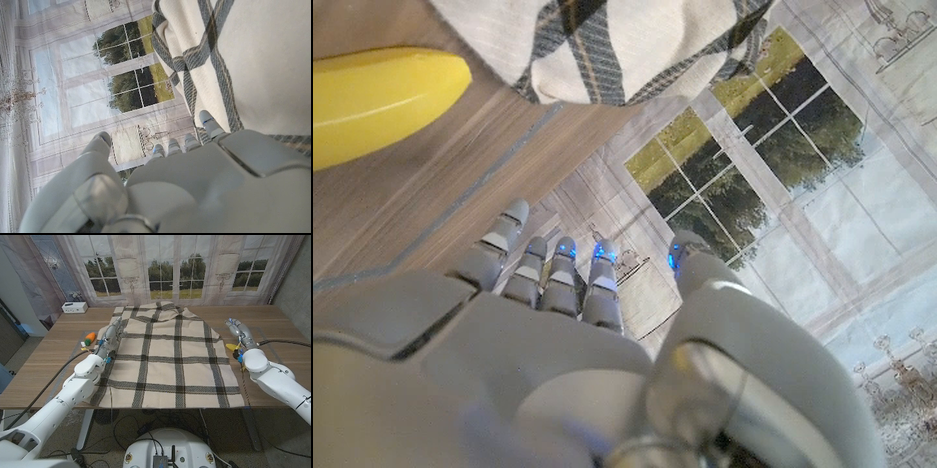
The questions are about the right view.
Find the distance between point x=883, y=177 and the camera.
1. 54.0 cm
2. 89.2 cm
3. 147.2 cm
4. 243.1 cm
1.
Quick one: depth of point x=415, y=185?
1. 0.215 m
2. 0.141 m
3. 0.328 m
1.
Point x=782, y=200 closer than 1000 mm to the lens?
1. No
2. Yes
2.
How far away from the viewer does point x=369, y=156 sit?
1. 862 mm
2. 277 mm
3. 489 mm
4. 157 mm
4.
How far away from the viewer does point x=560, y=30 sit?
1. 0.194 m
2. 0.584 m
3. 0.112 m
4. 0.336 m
1.
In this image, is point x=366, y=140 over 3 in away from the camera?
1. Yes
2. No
1.
